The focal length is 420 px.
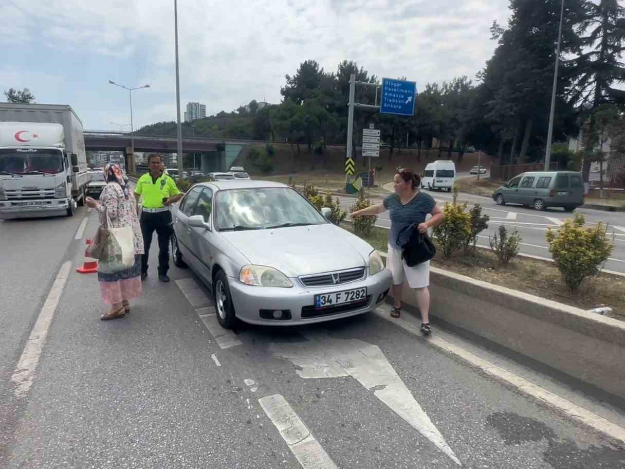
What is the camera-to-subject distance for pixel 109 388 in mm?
3213

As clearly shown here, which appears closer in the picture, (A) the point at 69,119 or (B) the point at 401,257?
(B) the point at 401,257

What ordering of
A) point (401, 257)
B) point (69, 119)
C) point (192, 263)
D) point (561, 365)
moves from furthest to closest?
point (69, 119) > point (192, 263) > point (401, 257) > point (561, 365)

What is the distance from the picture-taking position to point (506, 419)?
3.02 metres

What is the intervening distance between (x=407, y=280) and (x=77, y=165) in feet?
49.2

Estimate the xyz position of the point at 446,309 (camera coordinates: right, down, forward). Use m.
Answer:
(1.43, 0.80, 4.69)

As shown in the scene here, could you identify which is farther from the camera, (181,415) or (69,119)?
(69,119)

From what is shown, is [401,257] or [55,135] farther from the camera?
[55,135]

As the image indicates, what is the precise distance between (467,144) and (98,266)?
195ft

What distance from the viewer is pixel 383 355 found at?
3914mm

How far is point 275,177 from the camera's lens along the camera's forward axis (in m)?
59.0

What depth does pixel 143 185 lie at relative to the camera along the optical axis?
5.89m

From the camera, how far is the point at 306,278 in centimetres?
387

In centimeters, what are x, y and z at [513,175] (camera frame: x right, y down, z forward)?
(1788, -527, 3951)

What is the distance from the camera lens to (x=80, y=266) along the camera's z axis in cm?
702

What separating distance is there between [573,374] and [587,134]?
27.0 m

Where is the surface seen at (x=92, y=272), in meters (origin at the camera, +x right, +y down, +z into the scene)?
(-3.55, 0.61, 6.57)

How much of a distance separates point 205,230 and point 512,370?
3438 millimetres

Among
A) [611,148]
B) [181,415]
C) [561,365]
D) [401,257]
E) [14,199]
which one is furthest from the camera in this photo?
[611,148]

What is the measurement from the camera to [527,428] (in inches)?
115

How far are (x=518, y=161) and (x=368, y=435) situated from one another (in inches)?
1888

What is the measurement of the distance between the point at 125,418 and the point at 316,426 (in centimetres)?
132

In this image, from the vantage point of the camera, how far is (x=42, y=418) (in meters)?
2.77
